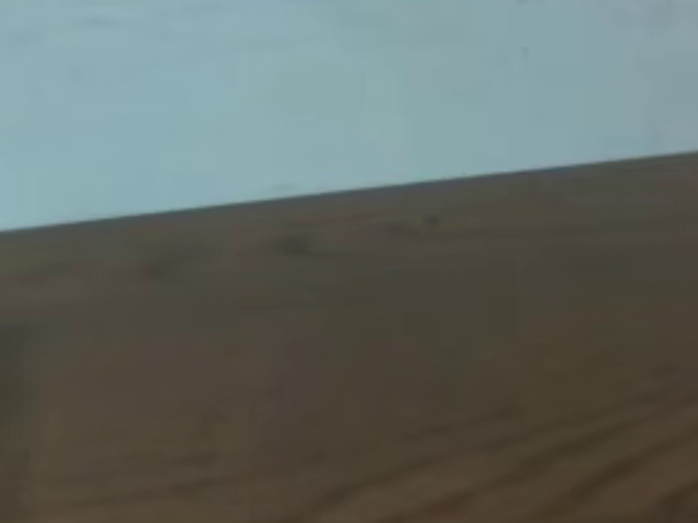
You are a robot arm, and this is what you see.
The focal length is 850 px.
From the lens, the spot at pixel <209, 66> is about 22 inches away.
The camera depth at the spot at pixel <358, 94> is 24 inches.
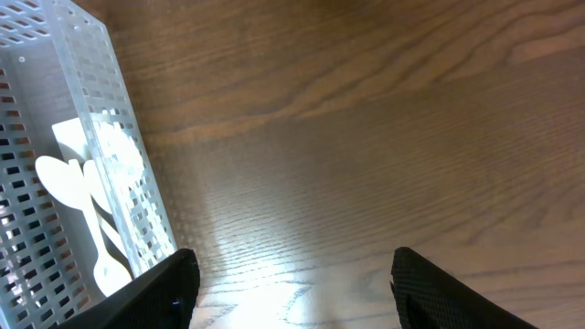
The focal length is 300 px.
From the lens, the spot at pixel <186, 150> is about 12 inches away.
The camera depth at the spot at pixel <83, 206> is 12 inches.
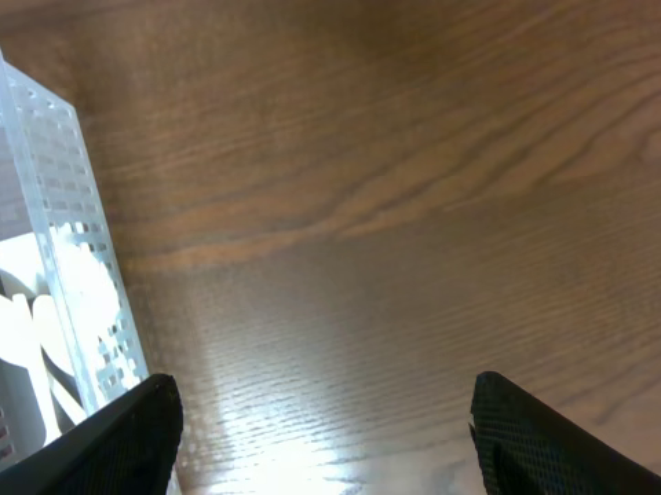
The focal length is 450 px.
From the lens, the spot at pixel <77, 310> is about 9 inches away.
The camera depth at the spot at pixel <521, 393> is 3 inches.
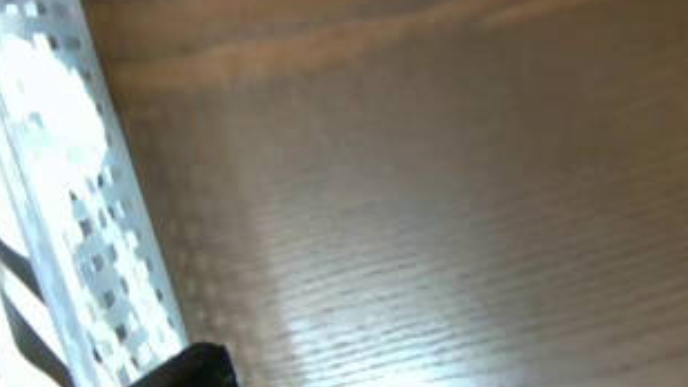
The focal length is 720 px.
From the lens, the spot at pixel <628, 165> is about 12 inches away.
The camera depth at the spot at pixel <295, 32> is 12 inches.
